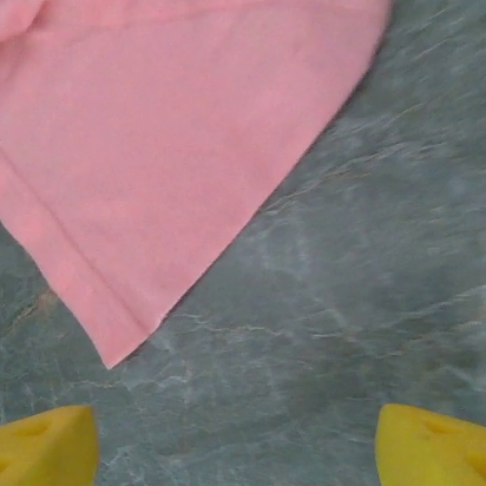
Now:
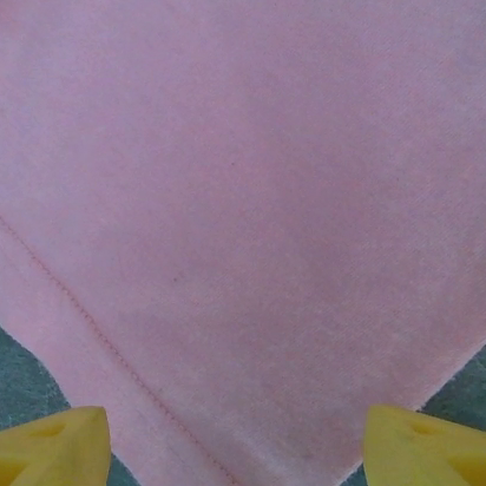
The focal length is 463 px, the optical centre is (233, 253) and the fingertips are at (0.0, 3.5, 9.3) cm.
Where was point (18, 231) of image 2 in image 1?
[25, 177]
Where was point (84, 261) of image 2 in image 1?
[61, 192]
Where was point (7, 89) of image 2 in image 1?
[31, 99]
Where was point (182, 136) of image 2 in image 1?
[121, 126]
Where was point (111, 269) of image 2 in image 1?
[75, 195]
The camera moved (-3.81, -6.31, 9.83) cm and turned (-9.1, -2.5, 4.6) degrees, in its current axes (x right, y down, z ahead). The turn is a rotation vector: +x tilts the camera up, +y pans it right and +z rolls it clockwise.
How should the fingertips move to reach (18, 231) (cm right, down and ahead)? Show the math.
Same point in image 1: (25, 177)
Lens distortion: small
Corrected for the turn = (25, 177) rotated by (9.1, 2.5, -4.6) degrees = (33, 118)
Parallax in y = 118 − 231 = -113 px
Pixels from centre = 118 − 253 = -135 px
Depth = (focal length × move down − pixels from centre × move ahead) ÷ parallax = (463 × (-6.31) − (-135) × 9.83) ÷ (-113) = (-2921.53 − (-1327.05)) ÷ (-113) = -1594.48 ÷ (-113) = 14.1 cm
Right of the camera = (x − centre x) × depth ÷ focal length = (18 − 233) × 14.1 ÷ 463 = -6.5 cm
Down from the camera = (y − centre y) × depth ÷ focal length = (231 − 253) × 14.1 ÷ 463 = -0.7 cm
From the fingertips = (right, down, depth) − fingertips = (-6.5, -0.7, 14.1) − (0.0, 3.5, 9.3) = (-6.5, -4.2, 4.8) cm
Would the fingertips close on that exact spot? no
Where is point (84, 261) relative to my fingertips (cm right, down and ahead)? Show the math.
Same point in image 1: (61, 192)
Lens distortion: small
Corrected for the turn = (61, 192) rotated by (9.1, 2.5, -4.6) degrees = (71, 130)
Parallax in y = 130 − 261 = -131 px
Pixels from centre = 130 − 253 = -123 px
Depth = (focal length × move down − pixels from centre × move ahead) ÷ parallax = (463 × (-6.31) − (-123) × 9.83) ÷ (-131) = (-2921.53 − (-1209.09)) ÷ (-131) = -1712.44 ÷ (-131) = 13.1 cm
Right of the camera = (x − centre x) × depth ÷ focal length = (84 − 233) × 13.1 ÷ 463 = -4.2 cm
Down from the camera = (y − centre y) × depth ÷ focal length = (261 − 253) × 13.1 ÷ 463 = 0.2 cm
From the fingertips = (right, down, depth) − fingertips = (-4.2, 0.2, 13.1) − (0.0, 3.5, 9.3) = (-4.2, -3.3, 3.8) cm
Would the fingertips close on that exact spot? no
